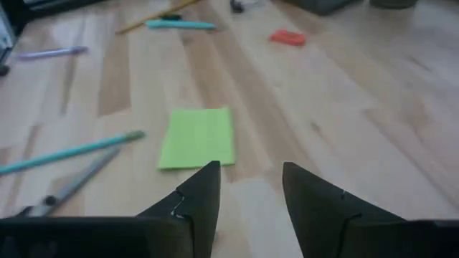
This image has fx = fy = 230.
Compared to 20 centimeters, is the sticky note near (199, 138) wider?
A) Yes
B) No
B
